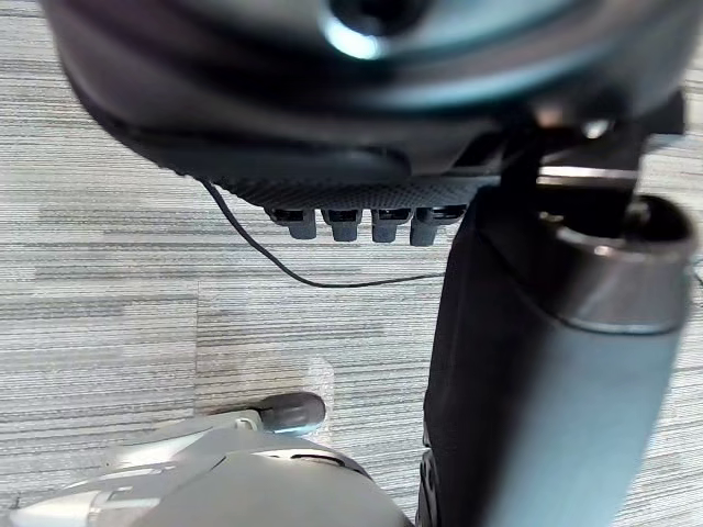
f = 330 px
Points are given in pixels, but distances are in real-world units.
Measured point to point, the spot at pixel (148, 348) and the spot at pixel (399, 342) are 43.2 cm apart.
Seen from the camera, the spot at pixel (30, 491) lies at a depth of 49.0 cm.
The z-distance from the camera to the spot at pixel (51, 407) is 51.2 cm.
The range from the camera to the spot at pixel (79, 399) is 52.2 cm.
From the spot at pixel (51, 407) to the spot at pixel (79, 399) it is 4.3 cm.
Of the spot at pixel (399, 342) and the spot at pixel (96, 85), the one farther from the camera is the spot at pixel (399, 342).
